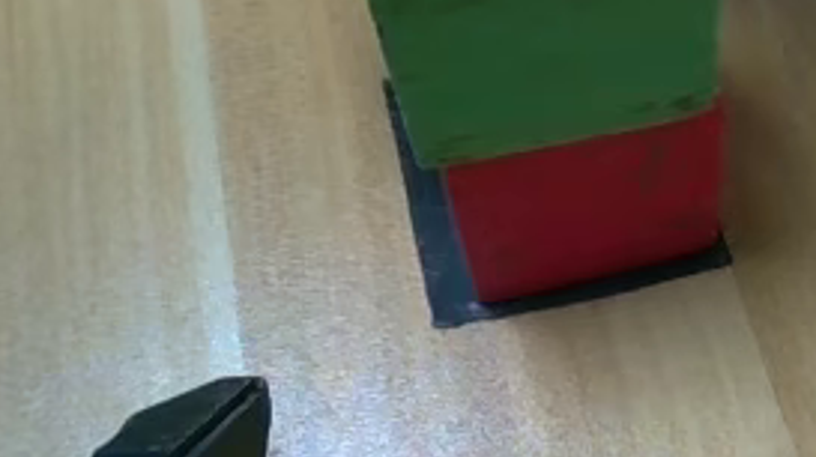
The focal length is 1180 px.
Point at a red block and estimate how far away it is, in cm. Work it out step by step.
Pixel: (560, 216)
Opposite edges: (457, 238), (722, 176)
Apparent size = √((722 − 457)² + (238 − 176)²) = 272 px
Actual size ≈ 4.0 cm
Depth = focal length × actual size ÷ apparent size = 1180 × 4.0 ÷ 272 = 17.4 cm
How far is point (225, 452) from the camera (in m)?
0.113
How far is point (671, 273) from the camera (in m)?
0.190
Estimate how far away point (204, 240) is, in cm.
20.5
